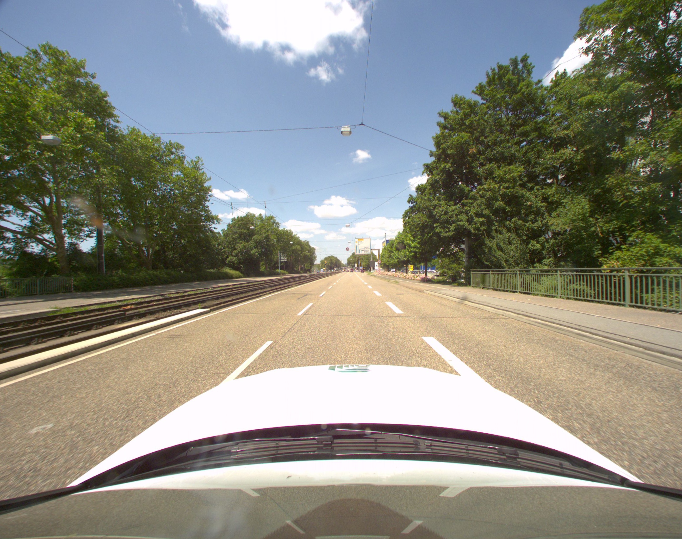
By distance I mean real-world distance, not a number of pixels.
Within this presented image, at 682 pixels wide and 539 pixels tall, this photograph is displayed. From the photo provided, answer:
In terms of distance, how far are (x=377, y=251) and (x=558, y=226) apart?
42.5 m

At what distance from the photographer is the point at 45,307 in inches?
447

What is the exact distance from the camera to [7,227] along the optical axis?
18814 millimetres

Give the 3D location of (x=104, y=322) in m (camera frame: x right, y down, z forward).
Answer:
(-7.55, 1.68, 7.99)

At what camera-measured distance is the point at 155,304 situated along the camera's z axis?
1141 cm

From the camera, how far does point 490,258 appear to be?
621 inches

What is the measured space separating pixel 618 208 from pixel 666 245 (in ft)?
12.0

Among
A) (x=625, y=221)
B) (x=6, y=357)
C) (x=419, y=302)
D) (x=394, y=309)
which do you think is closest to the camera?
(x=6, y=357)

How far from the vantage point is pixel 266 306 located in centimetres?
998

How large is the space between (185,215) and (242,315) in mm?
29714

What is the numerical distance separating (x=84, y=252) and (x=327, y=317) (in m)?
26.2

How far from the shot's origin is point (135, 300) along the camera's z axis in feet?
44.2

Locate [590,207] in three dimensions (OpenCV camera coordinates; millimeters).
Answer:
(11562, -2836, 12074)

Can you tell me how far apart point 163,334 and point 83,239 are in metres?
32.7

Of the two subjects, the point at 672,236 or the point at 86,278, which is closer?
the point at 672,236

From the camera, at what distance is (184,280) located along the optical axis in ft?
110

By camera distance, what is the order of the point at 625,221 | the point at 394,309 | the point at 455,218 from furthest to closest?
the point at 455,218 → the point at 625,221 → the point at 394,309

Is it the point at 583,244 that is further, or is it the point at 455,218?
the point at 455,218

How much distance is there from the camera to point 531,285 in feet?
38.4

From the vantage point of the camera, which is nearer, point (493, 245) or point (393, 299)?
point (393, 299)

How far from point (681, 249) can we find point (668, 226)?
1.28 meters

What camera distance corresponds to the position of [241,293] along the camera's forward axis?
57.4 feet

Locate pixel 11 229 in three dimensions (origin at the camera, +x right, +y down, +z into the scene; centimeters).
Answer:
(-2409, -271, 1839)
